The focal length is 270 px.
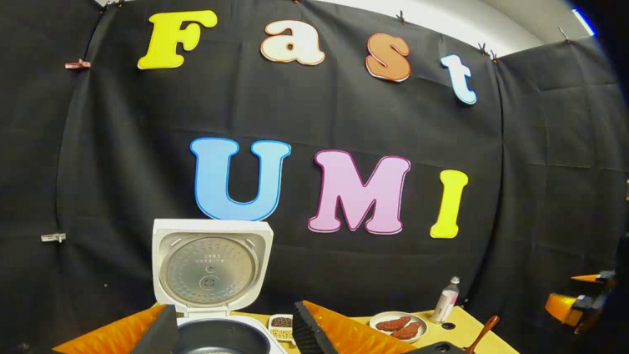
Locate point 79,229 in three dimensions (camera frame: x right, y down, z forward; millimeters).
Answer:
(-809, 215, 652)

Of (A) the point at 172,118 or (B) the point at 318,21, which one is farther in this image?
(B) the point at 318,21

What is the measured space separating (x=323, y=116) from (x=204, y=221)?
60.4 centimetres

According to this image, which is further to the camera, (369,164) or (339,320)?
(369,164)

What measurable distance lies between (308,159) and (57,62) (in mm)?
1017

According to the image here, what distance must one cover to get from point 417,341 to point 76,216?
4.147 ft

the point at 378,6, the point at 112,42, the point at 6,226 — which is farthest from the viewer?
the point at 378,6

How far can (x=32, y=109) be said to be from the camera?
0.46m

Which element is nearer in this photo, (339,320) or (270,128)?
(339,320)

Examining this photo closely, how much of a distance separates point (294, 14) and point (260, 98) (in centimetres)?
47.0

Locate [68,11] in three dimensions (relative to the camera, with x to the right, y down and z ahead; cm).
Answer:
(-85.9, -78.7, 49.9)

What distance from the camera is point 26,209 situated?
0.45 meters

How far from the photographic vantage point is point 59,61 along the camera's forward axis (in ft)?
1.78

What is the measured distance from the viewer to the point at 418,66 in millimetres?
981

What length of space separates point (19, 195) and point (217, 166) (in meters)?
0.69

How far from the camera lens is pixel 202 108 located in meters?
0.82

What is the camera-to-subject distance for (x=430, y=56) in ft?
3.26

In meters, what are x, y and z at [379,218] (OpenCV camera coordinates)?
(0.237, 0.159, 0.916)

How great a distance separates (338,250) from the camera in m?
0.88

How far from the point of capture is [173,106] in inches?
31.26

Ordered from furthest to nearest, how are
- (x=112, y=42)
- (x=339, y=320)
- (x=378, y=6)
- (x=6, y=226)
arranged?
(x=378, y=6) → (x=112, y=42) → (x=6, y=226) → (x=339, y=320)

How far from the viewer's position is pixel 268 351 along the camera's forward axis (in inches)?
15.93

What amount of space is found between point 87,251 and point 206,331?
619 millimetres
